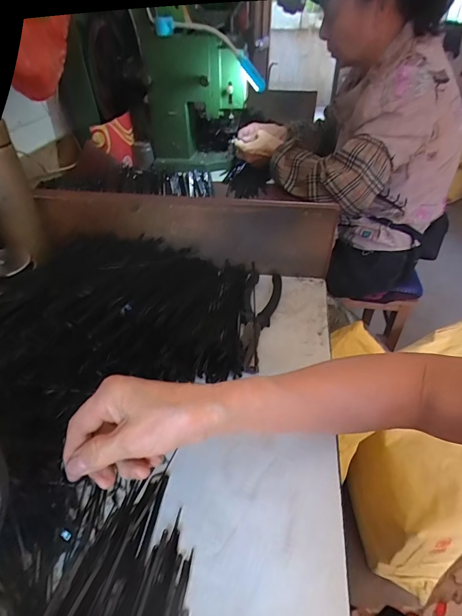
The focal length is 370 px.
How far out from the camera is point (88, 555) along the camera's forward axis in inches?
11.28

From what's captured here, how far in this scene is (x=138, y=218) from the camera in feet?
1.821

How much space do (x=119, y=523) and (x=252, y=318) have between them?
0.269 meters

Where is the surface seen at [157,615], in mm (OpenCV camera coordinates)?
(-51, 215, 258)

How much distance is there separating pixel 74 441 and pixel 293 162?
0.735 meters

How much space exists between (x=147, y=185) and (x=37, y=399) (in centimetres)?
55.9

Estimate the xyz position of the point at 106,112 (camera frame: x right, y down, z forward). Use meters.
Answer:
(-0.293, -0.460, 0.867)

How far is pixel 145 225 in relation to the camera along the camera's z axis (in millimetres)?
561

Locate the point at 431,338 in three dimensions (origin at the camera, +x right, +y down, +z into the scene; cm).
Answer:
(50.0, 7.7, 91.8)

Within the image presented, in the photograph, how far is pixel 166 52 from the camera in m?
0.800

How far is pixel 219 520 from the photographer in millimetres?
305

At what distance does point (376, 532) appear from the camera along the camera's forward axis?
0.817 meters

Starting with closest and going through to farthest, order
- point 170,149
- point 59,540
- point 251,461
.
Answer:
point 59,540 → point 251,461 → point 170,149

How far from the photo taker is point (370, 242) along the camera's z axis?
872mm

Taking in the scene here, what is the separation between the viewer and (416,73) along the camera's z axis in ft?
2.070

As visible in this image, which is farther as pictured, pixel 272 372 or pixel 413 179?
pixel 413 179

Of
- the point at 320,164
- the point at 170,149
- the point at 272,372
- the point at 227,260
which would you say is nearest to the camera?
the point at 272,372

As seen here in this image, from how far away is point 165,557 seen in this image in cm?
28.4

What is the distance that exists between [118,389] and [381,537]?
814mm

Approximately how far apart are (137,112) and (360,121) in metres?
0.528

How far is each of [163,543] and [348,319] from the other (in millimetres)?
672

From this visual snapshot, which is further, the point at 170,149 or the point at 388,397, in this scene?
the point at 170,149

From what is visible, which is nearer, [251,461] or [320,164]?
[251,461]
